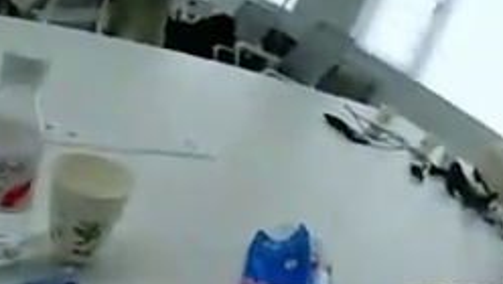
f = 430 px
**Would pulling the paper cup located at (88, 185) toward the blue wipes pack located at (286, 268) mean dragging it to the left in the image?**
No

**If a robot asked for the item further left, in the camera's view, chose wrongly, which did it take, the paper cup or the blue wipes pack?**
The blue wipes pack

